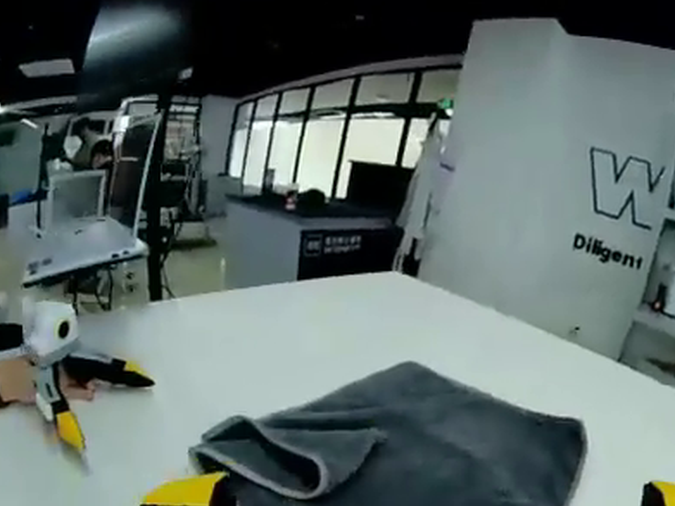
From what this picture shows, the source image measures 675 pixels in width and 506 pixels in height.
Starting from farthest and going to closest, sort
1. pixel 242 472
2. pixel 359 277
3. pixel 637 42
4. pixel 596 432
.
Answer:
pixel 637 42 > pixel 359 277 > pixel 596 432 > pixel 242 472

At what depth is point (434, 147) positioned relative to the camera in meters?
2.51

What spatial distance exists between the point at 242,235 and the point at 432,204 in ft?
4.89

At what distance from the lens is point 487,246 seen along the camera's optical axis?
251.2 centimetres

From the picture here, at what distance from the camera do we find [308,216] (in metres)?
2.34

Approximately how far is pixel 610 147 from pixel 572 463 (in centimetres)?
240.3

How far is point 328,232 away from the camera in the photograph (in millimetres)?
2442

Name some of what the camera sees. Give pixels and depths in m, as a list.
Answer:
- bench (428,320): 0.796 m
- grey towel (410,501): 0.273 m

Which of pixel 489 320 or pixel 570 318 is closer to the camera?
pixel 489 320

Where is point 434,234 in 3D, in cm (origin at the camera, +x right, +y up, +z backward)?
(75.1, 15.7, -280.9)

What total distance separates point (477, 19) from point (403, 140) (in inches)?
63.88

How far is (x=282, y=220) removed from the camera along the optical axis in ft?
7.94

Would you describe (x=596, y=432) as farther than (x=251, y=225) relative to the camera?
No

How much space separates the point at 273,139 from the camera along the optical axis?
598.0 centimetres

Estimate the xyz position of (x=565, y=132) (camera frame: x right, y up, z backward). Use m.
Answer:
(1.493, 0.918, -2.093)

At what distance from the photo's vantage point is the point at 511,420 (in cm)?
40.9

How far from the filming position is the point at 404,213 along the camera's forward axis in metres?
2.60

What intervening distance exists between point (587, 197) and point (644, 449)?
2.18 m
